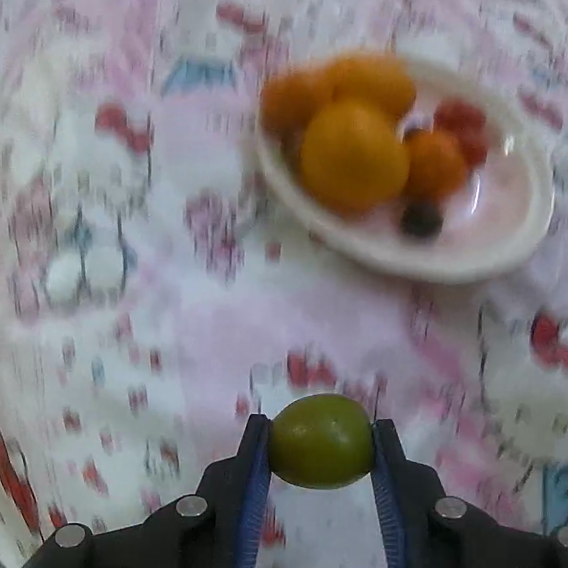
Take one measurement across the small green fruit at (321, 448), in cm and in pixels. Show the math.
Actual size ≈ 2.7 cm
Edge pixels: (321, 394), (321, 488)
Size in pixels = 488 - 394 = 94 px
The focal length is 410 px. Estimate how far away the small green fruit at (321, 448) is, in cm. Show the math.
Distance from the camera = focal length × actual size / size in pixels = 410 × 2.7 / 94 = 11.8 cm
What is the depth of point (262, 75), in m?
0.251
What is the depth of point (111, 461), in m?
0.159
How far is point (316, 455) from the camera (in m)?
0.109
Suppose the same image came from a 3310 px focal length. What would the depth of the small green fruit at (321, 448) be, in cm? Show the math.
Distance from the camera = focal length × actual size / size in pixels = 3310 × 2.7 / 94 = 95.1 cm
